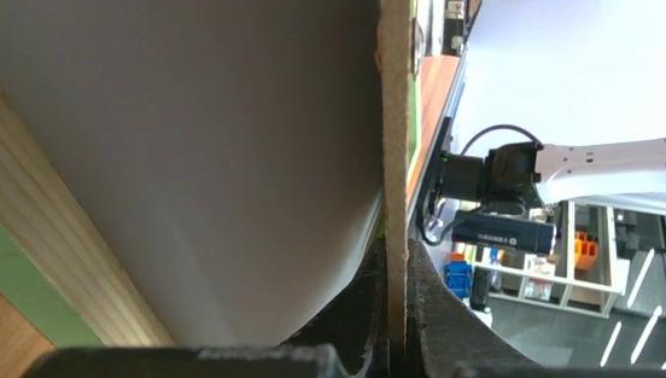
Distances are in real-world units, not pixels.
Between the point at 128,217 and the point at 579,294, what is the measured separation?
4646mm

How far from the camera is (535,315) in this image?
419.1 centimetres

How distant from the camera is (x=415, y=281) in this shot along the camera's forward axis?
10.5 cm

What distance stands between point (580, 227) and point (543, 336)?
107.3 centimetres

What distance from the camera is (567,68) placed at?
877 mm

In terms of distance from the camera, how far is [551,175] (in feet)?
2.012

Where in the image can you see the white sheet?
[183,73]

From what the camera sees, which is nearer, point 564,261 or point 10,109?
point 10,109

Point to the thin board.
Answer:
(397, 36)

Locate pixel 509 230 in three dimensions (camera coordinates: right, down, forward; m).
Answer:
(0.358, 0.083, 1.021)

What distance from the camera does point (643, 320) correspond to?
400.8 centimetres

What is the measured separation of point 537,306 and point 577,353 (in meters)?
0.480

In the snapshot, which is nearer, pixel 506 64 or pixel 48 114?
pixel 48 114

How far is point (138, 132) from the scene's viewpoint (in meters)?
0.167

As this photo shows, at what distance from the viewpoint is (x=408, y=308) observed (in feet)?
0.301

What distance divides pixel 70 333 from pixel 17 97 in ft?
0.210

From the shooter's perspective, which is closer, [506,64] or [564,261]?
[506,64]

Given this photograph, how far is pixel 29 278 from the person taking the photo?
0.135 meters

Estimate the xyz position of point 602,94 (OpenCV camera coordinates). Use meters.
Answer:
(0.487, -0.171, 0.886)
